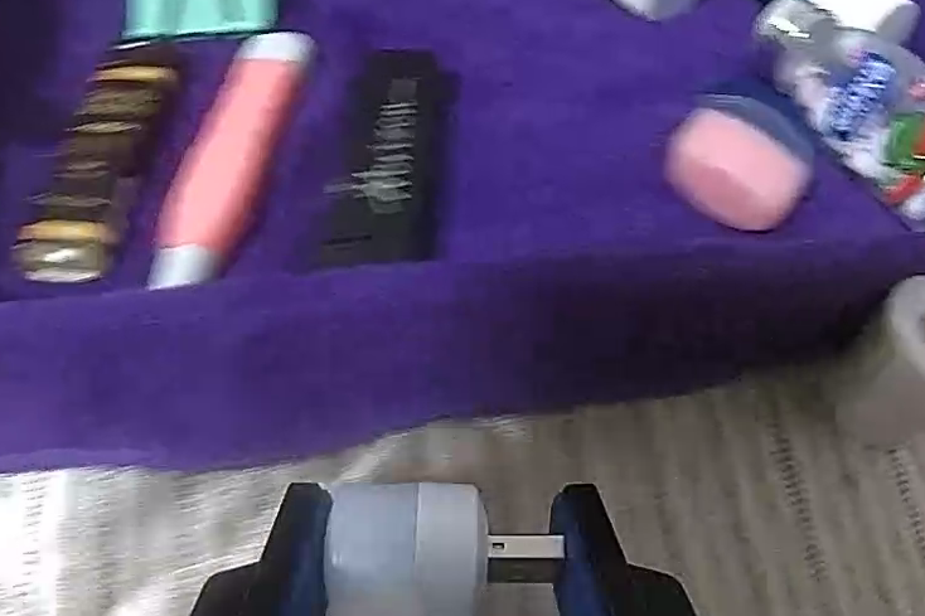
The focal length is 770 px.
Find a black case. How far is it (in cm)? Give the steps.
Position in the image: (384, 160)
Endpoints: (338, 154), (443, 170)
Span in pixels = sqrt((443 - 338)^2 + (170 - 154)^2) = 106 px
Actual span ≈ 2.5 cm
Distance from the camera = focal length * actual span / span in pixels = 770 * 2.5 / 106 = 18.2 cm
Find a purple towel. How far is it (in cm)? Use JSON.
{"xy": [517, 305], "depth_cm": 13.1}
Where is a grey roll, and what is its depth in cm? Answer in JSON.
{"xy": [914, 362], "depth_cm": 13.9}
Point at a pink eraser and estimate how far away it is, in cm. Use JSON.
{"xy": [737, 173], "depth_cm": 17.7}
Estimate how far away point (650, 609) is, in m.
0.09
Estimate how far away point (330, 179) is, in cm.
18.1
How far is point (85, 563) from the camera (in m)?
0.13
